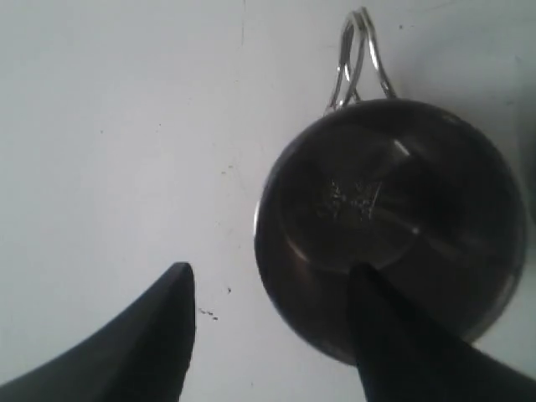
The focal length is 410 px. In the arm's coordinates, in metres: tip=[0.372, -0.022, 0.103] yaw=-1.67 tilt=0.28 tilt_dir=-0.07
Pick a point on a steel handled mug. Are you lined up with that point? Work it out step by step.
Steel handled mug: at (403, 193)
Going straight down, the gripper lands at: (271, 229)
Offset right in the picture ≈ 0.061 m
Offset up in the picture ≈ 0.021 m
Picture right, in the arm's axes = (cos(yaw), sin(yaw)) = (cos(-1.67), sin(-1.67)) = (-0.099, -0.995)
Picture up, in the arm's axes = (-sin(yaw), cos(yaw)) = (0.995, -0.099)
Move = offset right × picture right + offset up × picture up = 0.061 × (-0.099, -0.995) + 0.021 × (0.995, -0.099) = (0.015, -0.063) m
Target = tip + move = (0.372, -0.022) + (0.015, -0.063) = (0.387, -0.085) m
Length of the move = √(0.015² + (-0.063)²) = 0.065 m
Lined up (within 0.02 m)? 0.065 ≥ 0.02, so no
